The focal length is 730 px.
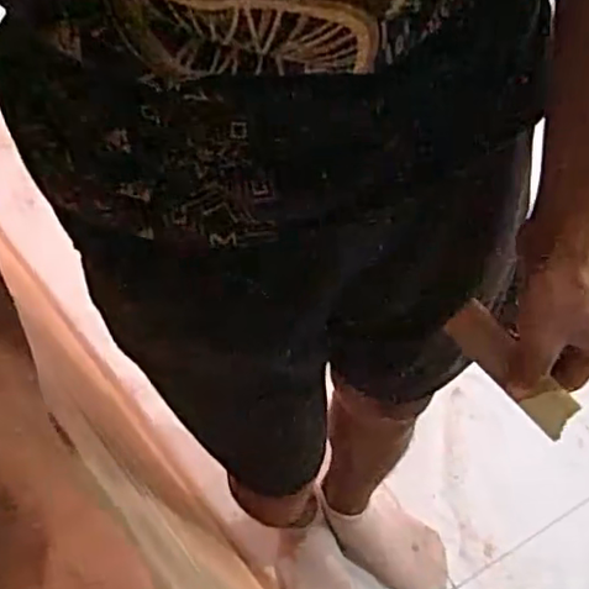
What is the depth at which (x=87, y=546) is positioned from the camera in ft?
0.93

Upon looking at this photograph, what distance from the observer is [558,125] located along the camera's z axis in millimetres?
451

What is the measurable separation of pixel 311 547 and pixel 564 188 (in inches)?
29.29

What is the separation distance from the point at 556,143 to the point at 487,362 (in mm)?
163

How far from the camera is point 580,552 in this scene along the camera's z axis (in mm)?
1061

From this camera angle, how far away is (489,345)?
20.76 inches

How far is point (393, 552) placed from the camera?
1071mm

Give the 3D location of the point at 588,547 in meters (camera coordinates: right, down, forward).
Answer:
(0.466, 0.401, 1.065)

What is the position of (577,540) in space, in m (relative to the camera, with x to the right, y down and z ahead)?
(0.449, 0.391, 1.072)

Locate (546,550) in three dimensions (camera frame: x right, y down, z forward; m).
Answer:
(0.396, 0.403, 1.067)

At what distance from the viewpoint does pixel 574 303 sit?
454 millimetres

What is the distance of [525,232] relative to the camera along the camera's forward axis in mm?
484

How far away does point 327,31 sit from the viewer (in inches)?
12.40

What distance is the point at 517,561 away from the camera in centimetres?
106.0
